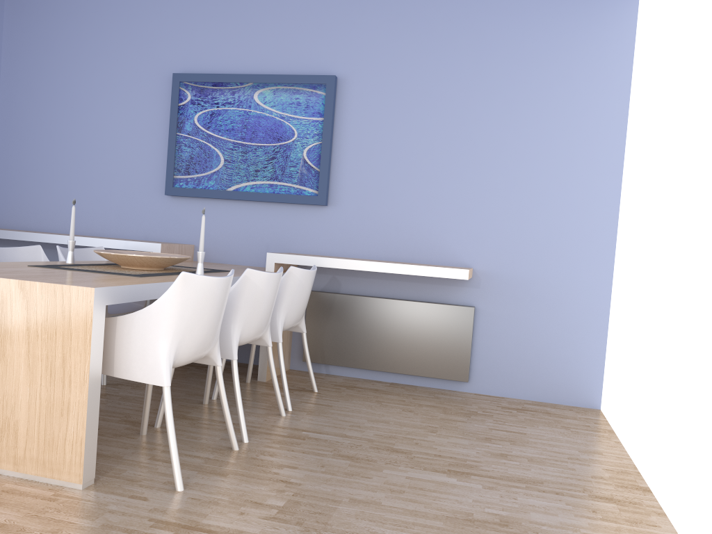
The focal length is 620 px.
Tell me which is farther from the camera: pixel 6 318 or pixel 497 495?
pixel 497 495

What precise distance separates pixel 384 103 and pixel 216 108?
1.23 m

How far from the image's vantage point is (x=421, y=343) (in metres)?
4.16

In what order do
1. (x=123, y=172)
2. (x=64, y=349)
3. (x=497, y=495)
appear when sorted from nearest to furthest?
(x=64, y=349) → (x=497, y=495) → (x=123, y=172)

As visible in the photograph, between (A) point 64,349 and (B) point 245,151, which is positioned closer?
(A) point 64,349

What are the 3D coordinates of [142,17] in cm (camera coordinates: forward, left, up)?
(469, 162, 190)

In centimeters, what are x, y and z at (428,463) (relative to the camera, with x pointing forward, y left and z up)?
(273, -32, -87)

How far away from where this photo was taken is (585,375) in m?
3.99

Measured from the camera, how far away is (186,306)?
230 centimetres

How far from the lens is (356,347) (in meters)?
4.26

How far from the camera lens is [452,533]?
2.07m

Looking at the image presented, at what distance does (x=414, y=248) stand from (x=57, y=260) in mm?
2861

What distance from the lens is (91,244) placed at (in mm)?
4306

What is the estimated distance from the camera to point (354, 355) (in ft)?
14.0

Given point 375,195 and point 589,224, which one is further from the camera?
point 375,195

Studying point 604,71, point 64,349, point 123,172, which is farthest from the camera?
point 123,172

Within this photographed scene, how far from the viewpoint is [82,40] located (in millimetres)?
4817

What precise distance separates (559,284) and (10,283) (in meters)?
3.14

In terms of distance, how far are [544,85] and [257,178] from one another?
2.05m

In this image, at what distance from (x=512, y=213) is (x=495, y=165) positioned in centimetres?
34

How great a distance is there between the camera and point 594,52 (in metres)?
3.94

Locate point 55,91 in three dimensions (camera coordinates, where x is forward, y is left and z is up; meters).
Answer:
(4.88, 2.38, 1.39)

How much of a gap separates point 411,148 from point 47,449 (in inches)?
114
